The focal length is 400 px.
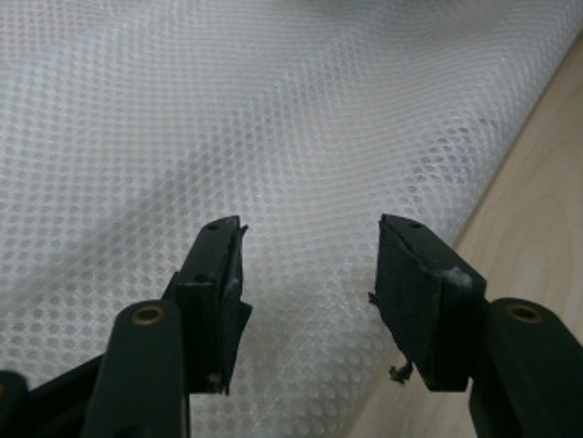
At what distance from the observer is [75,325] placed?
0.410ft

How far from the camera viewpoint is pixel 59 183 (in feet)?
0.48

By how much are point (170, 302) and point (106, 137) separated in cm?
11.1

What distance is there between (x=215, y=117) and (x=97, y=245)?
0.230ft

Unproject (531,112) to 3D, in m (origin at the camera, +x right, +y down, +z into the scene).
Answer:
(0.111, -0.050, 0.186)

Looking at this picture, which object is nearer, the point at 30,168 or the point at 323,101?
the point at 30,168

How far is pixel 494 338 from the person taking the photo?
66 millimetres

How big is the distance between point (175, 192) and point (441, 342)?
11.0 cm

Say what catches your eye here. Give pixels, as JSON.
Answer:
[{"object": "white mesh cloth", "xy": [194, 137]}]

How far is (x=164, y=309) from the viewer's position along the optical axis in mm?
71

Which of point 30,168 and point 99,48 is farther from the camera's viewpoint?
point 99,48

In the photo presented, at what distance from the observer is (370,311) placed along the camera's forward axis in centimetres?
13.0

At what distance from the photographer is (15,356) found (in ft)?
0.39

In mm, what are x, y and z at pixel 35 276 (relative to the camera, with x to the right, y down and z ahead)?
(-86, 19, 129)

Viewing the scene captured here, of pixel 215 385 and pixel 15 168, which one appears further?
pixel 15 168

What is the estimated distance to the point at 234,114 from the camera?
168mm

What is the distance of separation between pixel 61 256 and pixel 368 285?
0.348 ft

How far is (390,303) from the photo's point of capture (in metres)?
0.09
